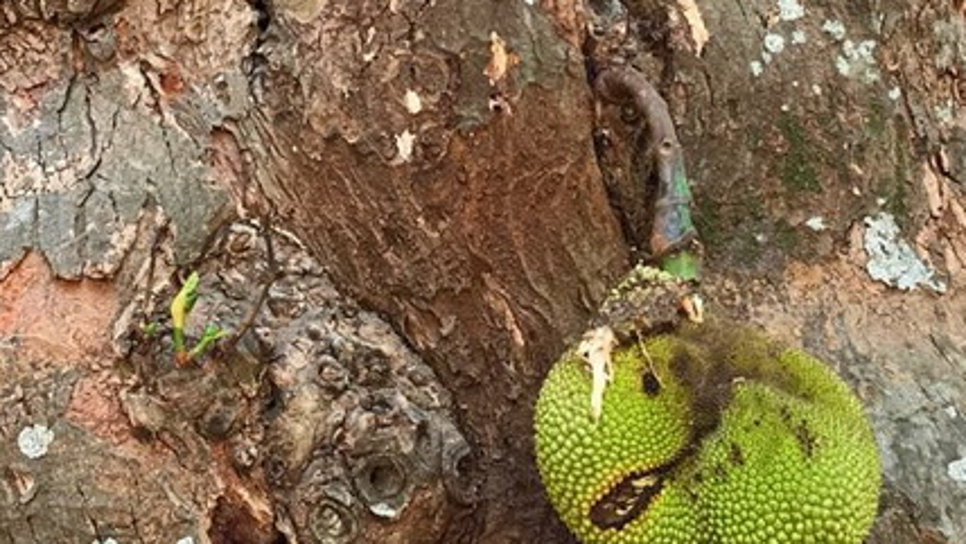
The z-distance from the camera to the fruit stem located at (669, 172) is one hundred thirty-six centimetres.
